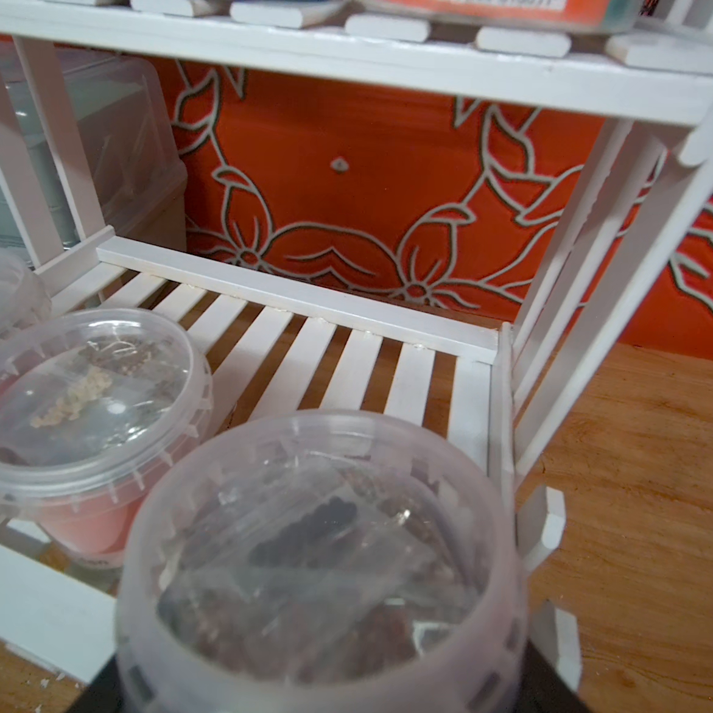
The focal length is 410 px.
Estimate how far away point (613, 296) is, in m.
0.123
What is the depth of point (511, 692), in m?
0.061
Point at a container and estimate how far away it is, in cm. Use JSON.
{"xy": [83, 407], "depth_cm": 12.1}
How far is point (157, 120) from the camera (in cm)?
42.4
